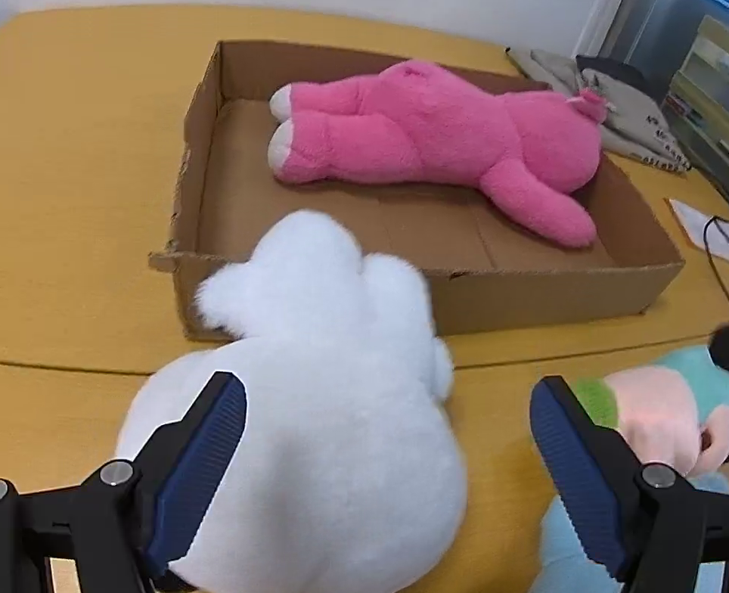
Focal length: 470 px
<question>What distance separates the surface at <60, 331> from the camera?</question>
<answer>Maybe 28.1 centimeters.</answer>
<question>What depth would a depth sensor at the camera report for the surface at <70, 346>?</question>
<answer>Depth: 27.8 centimeters.</answer>
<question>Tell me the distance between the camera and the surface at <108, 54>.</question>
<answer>It's 52.1 centimeters away.</answer>
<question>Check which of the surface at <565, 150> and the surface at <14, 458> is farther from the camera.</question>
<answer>The surface at <565, 150> is further away.</answer>
